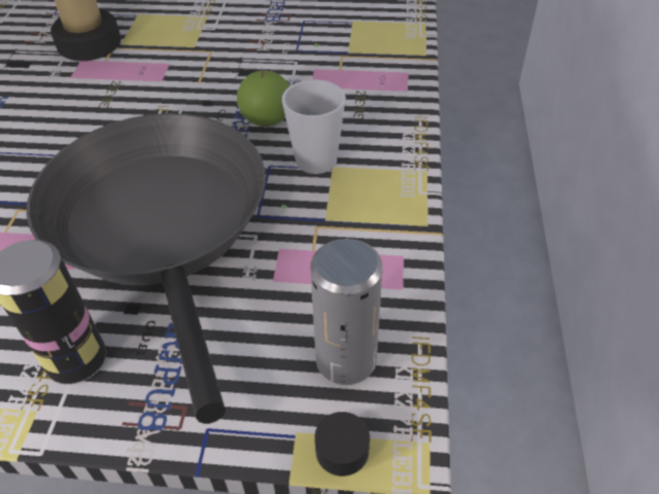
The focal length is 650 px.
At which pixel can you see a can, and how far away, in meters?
[49, 311], 0.486 meters

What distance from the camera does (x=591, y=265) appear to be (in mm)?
1277

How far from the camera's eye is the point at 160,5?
1.002 metres

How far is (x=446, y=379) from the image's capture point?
558mm

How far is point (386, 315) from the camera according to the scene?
60.3cm

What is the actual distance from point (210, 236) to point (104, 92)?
0.316 m

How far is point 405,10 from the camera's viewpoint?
0.978 metres

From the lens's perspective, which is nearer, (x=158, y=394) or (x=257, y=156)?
(x=158, y=394)

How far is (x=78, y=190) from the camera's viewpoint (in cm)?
71.1

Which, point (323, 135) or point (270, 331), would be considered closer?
point (270, 331)

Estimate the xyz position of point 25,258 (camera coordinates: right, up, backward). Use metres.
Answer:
(-0.225, -0.009, -0.479)

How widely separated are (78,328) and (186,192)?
0.234 metres

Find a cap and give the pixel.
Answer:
[342,444]

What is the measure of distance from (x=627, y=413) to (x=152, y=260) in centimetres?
81.9

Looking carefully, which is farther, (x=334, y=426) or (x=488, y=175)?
(x=488, y=175)

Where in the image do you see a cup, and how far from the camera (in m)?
[314,130], 0.680 m

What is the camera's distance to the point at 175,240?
66.6cm

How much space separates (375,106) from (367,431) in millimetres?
452

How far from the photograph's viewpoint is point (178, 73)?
87.6cm

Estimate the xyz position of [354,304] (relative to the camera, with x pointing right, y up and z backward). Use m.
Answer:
(0.018, -0.041, -0.466)

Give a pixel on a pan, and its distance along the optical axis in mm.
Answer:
(153,215), 690 mm
